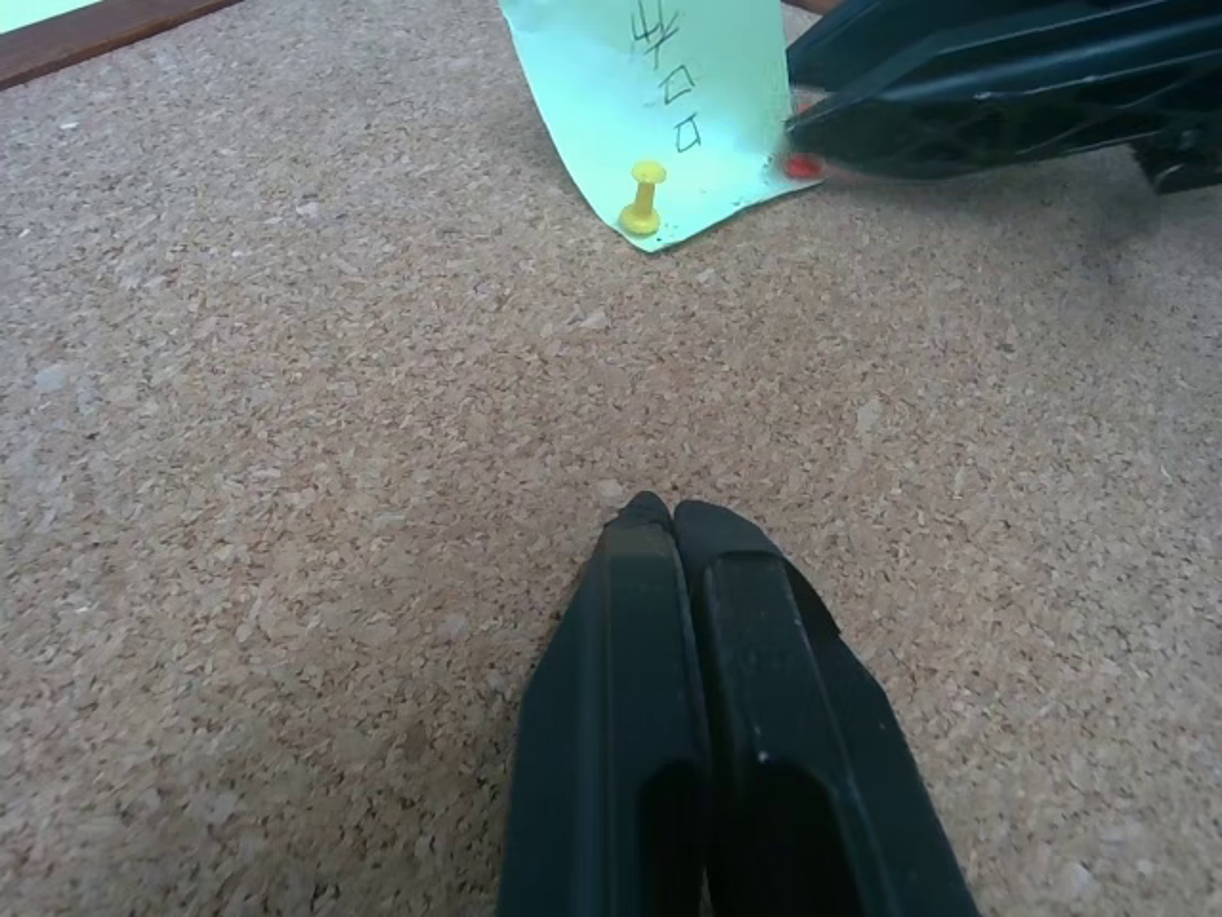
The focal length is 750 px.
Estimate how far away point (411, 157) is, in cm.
15.6
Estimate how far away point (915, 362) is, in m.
0.133
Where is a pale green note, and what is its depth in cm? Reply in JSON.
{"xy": [676, 85], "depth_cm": 15.3}
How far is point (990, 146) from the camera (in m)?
0.145
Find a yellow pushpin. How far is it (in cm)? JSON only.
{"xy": [638, 218], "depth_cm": 14.5}
